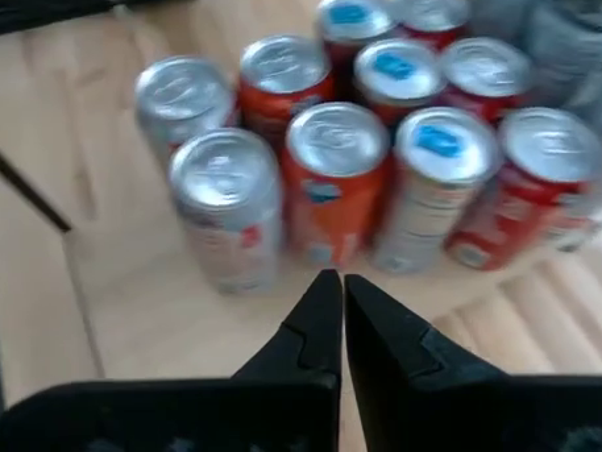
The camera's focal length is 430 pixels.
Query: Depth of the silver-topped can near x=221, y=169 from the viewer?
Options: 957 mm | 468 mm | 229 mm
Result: 229 mm
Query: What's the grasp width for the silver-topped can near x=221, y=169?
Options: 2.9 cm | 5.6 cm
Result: 5.6 cm
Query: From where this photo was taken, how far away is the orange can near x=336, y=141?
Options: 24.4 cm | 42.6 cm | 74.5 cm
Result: 24.4 cm
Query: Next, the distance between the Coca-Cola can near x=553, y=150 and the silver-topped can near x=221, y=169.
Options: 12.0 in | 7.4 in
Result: 7.4 in
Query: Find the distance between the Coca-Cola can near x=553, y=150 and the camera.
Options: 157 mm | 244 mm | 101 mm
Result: 244 mm
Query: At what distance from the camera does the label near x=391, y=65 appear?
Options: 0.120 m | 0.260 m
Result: 0.260 m
